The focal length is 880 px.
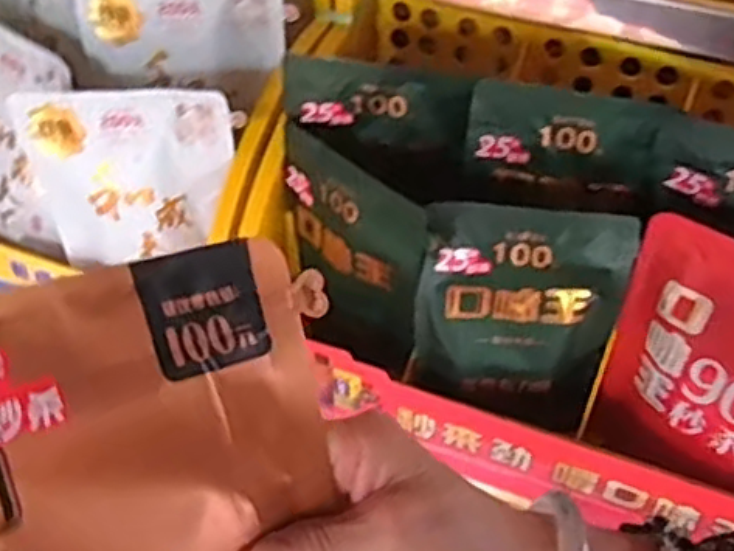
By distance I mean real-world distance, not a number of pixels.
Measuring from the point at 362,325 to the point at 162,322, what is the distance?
1.516ft

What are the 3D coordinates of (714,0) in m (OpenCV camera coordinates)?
(0.175, -0.137, 0.447)

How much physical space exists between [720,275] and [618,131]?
0.426ft

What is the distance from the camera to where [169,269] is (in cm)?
30.3

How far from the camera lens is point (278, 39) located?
2.443 feet

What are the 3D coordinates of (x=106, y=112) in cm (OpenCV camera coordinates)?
(-20.5, -12.7, 70.3)

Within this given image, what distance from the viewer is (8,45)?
77.7 cm

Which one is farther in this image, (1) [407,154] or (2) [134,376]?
(1) [407,154]

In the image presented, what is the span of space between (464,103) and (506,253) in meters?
0.12

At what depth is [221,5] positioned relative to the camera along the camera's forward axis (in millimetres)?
733

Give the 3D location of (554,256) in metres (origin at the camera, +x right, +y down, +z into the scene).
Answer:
(0.137, -0.013, 0.641)

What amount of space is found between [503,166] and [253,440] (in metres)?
0.42

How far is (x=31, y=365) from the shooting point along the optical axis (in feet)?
0.89

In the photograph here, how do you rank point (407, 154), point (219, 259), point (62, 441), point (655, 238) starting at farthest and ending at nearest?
point (407, 154), point (655, 238), point (219, 259), point (62, 441)

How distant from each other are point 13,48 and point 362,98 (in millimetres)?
321

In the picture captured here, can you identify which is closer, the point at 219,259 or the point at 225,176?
the point at 219,259

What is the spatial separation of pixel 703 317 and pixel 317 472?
38.2 centimetres

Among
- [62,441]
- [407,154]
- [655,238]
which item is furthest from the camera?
[407,154]

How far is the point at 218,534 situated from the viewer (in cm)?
30.3

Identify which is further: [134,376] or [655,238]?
[655,238]

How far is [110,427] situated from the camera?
0.28 m

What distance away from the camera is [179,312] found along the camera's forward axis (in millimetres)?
299

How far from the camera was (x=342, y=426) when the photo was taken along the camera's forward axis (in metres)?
0.33
